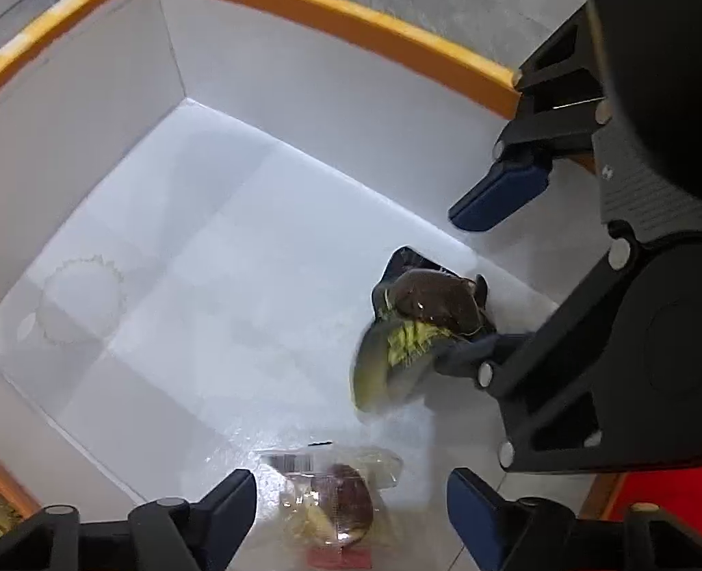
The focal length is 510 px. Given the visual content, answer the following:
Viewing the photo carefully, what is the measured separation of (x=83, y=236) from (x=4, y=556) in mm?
231

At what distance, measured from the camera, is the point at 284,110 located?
27.3 cm

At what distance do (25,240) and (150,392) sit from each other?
0.114 meters

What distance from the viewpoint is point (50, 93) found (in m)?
0.205

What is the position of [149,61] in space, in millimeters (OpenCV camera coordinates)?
(-113, -131, 255)

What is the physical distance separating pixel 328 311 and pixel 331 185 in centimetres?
7.6

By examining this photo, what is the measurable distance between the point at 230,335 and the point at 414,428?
9.9 cm

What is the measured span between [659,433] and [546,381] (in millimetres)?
47

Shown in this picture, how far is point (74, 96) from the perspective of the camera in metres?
0.221

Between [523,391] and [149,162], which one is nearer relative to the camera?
[523,391]

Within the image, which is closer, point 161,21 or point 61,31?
point 61,31

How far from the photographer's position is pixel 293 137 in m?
0.289

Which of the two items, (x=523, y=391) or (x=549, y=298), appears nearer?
(x=523, y=391)

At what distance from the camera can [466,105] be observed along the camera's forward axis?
0.200 metres

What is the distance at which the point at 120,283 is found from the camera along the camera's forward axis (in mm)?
252

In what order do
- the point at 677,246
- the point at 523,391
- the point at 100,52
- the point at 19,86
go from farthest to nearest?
the point at 100,52, the point at 19,86, the point at 523,391, the point at 677,246

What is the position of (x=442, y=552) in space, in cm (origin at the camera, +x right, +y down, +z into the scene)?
(4.2, 11.8, 20.2)

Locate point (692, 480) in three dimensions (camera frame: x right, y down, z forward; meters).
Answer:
(0.183, 0.096, 0.212)

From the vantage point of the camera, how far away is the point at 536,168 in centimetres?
16.1

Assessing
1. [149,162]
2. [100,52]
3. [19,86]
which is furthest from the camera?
[149,162]

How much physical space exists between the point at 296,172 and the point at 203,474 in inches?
6.72

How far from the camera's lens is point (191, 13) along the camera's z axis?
9.34 inches

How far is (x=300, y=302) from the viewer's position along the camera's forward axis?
25.2cm
